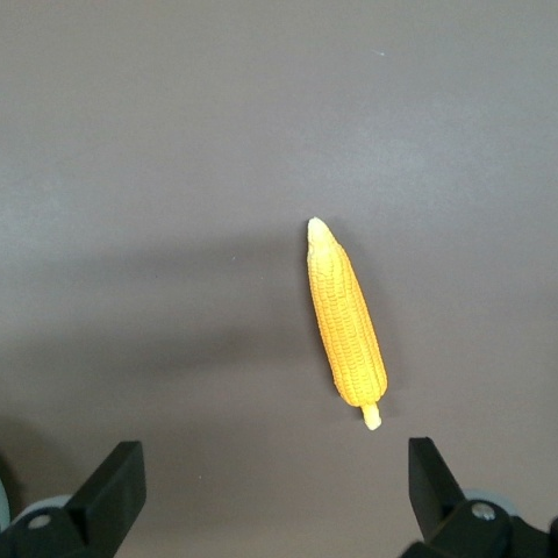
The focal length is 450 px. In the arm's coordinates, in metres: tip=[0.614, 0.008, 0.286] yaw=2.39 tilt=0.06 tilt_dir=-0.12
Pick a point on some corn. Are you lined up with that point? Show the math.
Corn: at (347, 331)
Spot straight below the gripper: (308, 296)
Gap right in the image ≈ 0.036 m
Gap up in the image ≈ -0.025 m
Image right, in the arm's axes = (cos(yaw), sin(yaw)) = (cos(2.39), sin(2.39)) = (-0.731, 0.683)
Image up, in the arm's axes = (-sin(yaw), cos(yaw)) = (-0.683, -0.731)
Move = gap right × image right + gap up × image up = 0.036 × (-0.731, 0.683) + (-0.025) × (-0.683, -0.731) = (-0.009, 0.043) m
Goal = tip + move = (0.614, 0.008) + (-0.009, 0.043) = (0.605, 0.051) m
Length of the move = √((-0.009)² + 0.043²) = 0.044 m
Lined up (within 0.02 m)? 0.044 ≥ 0.02, so no
